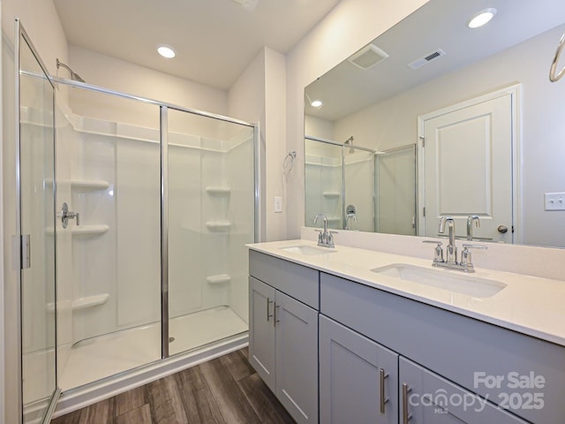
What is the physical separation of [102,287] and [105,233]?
18.6 inches

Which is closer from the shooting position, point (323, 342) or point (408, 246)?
point (323, 342)

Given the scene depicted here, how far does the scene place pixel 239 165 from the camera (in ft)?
7.68

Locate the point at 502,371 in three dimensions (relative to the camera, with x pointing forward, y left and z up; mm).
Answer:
(516, -491, -355)

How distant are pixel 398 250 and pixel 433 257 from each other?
0.18 meters

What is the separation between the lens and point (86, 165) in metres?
1.97

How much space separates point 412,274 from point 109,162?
2.47 metres

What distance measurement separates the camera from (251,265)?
5.18 ft

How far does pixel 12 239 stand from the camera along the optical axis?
88 cm

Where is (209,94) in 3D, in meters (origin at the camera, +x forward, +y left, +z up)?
(2.71, 0.85, 1.37)

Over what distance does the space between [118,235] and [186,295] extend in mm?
846

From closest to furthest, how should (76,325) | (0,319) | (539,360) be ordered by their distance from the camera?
(539,360), (0,319), (76,325)

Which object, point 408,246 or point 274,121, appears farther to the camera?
point 274,121

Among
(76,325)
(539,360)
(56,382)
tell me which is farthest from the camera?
(76,325)

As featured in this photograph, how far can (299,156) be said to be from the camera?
196cm

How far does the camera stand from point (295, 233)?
6.64 ft

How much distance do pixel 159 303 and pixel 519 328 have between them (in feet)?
8.31

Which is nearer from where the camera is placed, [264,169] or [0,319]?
[0,319]

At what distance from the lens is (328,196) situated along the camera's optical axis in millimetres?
1807

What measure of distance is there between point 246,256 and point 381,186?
1326 millimetres

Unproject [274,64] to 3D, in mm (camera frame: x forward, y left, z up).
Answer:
(2072, 67, 1316)

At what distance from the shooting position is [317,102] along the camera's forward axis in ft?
5.98

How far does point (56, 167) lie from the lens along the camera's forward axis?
4.84 feet
